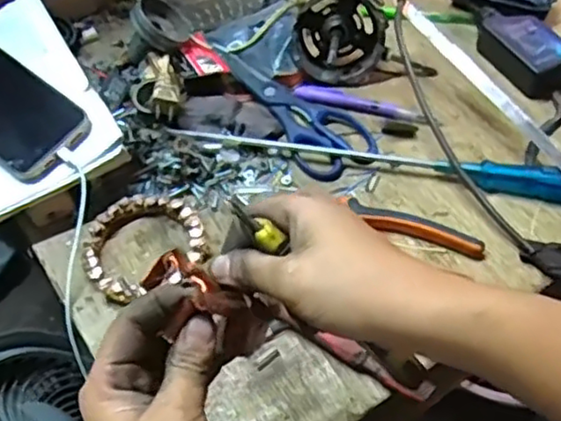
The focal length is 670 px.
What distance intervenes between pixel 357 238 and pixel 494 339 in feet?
0.256

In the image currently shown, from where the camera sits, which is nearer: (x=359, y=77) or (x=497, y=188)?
(x=497, y=188)

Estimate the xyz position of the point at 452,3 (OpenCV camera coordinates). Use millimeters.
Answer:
(189, -225, 737)

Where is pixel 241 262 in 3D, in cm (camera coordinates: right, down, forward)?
(-1.9, 2.6, 33.2)

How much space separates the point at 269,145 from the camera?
62.3cm

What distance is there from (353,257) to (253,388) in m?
0.224

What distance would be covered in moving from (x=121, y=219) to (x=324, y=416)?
24.8 cm

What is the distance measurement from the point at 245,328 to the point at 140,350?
0.177 feet

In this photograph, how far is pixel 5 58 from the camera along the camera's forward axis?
62.9 centimetres

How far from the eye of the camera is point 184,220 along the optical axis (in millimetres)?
575

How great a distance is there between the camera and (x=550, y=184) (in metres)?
0.561

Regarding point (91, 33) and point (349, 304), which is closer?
point (349, 304)

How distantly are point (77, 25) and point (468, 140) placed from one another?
0.438 metres

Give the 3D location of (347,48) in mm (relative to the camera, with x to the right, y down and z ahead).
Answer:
(69, -164, 685)

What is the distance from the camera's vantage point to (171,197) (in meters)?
0.596

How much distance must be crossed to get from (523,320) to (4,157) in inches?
17.88

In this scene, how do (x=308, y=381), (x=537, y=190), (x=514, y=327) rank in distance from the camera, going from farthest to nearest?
(x=537, y=190) > (x=308, y=381) > (x=514, y=327)

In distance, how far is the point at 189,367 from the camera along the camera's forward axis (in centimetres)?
31.2

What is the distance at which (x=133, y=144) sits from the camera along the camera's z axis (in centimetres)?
61.9

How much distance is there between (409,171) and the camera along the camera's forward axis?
60.6cm

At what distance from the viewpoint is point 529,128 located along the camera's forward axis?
1.889 ft

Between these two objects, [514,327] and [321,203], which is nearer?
[514,327]

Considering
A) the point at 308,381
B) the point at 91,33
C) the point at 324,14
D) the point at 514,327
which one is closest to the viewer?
the point at 514,327
